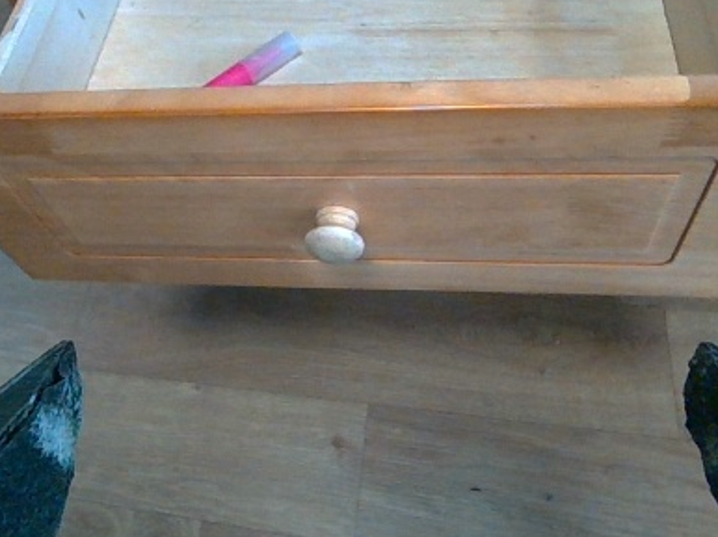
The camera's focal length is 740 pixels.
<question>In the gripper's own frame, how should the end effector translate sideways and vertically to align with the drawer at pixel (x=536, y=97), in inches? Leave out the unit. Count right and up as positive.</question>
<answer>(2.7, -1.0)</answer>
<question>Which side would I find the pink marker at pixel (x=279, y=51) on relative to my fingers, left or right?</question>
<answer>left</answer>
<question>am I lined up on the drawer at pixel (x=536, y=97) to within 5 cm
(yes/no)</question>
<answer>no</answer>
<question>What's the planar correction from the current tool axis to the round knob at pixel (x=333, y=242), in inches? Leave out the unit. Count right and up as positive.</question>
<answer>(0.1, -3.9)</answer>
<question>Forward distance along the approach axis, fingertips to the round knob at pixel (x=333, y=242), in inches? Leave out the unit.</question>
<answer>6.9</answer>
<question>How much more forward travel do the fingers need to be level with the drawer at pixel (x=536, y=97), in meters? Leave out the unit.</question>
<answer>0.155</answer>
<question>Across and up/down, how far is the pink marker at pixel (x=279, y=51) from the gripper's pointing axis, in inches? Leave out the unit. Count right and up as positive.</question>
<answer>(-1.0, -2.8)</answer>
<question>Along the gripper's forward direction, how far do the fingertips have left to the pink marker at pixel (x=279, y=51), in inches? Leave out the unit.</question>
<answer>13.0</answer>
